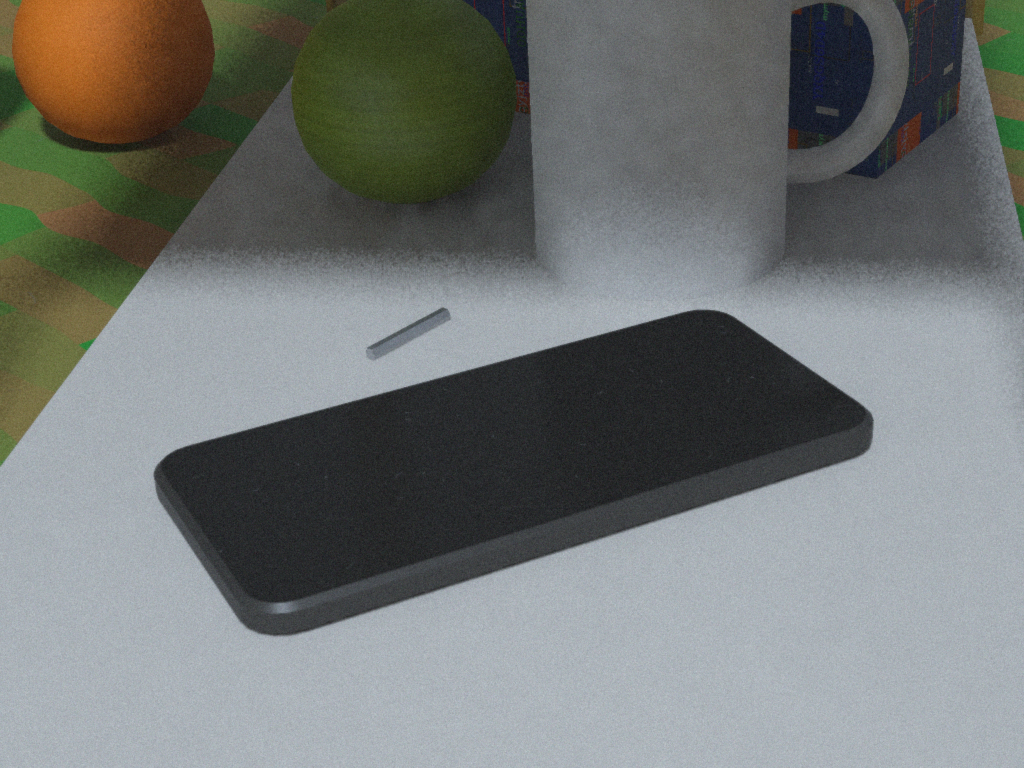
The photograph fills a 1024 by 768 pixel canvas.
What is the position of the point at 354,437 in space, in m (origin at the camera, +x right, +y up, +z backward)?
(-0.038, -0.013, -0.450)

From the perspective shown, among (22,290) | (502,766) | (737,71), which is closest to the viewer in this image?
(502,766)

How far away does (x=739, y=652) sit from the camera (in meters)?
0.381

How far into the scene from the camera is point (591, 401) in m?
0.461

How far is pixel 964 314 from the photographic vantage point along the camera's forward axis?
51.2 centimetres

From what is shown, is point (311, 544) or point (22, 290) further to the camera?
point (22, 290)

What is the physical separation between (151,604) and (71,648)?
0.068 ft

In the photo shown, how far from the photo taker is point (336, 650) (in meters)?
0.388

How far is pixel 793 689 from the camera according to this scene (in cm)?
37.0

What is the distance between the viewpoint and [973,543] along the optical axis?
0.413 metres

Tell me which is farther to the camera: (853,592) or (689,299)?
(689,299)

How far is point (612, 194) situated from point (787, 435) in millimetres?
105

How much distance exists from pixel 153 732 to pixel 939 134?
0.374 metres

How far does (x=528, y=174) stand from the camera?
0.617 m

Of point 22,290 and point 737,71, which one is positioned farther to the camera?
point 22,290

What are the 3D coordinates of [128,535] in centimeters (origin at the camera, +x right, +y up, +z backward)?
(-8.8, -3.5, -43.1)

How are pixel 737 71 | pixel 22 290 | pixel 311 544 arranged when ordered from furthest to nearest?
pixel 22 290 > pixel 737 71 > pixel 311 544

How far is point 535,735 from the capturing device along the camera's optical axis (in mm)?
361

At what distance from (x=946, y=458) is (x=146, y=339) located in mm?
219

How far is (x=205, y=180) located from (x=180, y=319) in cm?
12.5

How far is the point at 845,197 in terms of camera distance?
58.8 centimetres

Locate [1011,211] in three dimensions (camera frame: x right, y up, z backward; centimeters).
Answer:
(15.2, 5.3, -57.3)

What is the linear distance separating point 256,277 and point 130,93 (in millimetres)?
128
